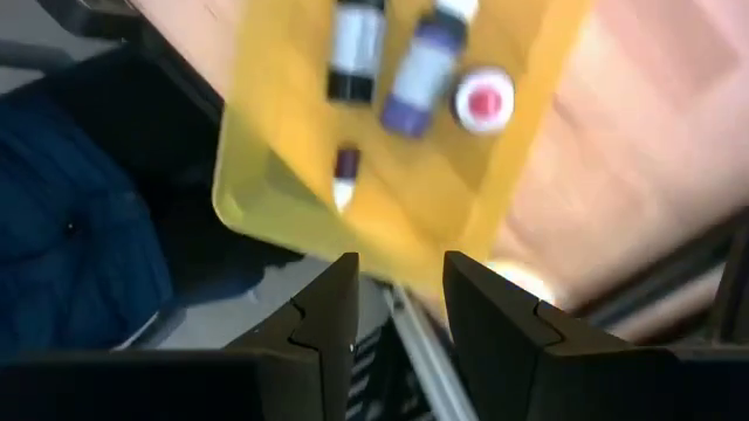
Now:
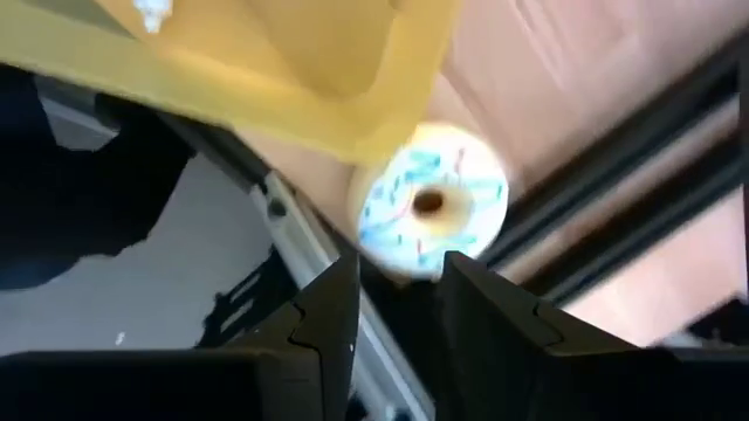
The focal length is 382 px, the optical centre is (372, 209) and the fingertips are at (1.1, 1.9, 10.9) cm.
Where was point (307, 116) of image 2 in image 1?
[422, 255]
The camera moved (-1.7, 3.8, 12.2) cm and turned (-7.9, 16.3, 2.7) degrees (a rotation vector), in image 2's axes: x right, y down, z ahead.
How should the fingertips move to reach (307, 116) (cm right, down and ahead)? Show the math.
Match in image 1: (422, 255)
Lens distortion: small
With the camera's turn undone = (422, 255) rotated by (7.9, -16.3, -2.7) degrees = (313, 202)
Parallax in y = 202 - 116 = 86 px
Pixels from centre = 202 - 209 = -7 px
Depth = (focal length * move down - pixels from centre * move ahead) / parallax = (382 * 3.8 - (-7) * 12.2) / 86 = (1451.6 - (-85.4)) / 86 = 1537 / 86 = 17.9 cm
Right of the camera = (x - centre x) * depth / focal length = (307 - 372) * 17.9 / 382 = -3.0 cm
Down from the camera = (y - centre y) * depth / focal length = (116 - 209) * 17.9 / 382 = -4.4 cm
From the fingertips = (right, down, depth) - fingertips = (-3.0, -4.4, 17.9) - (1.1, 1.9, 10.9) = (-4.1, -6.3, 7.0) cm
Between the fingers? no
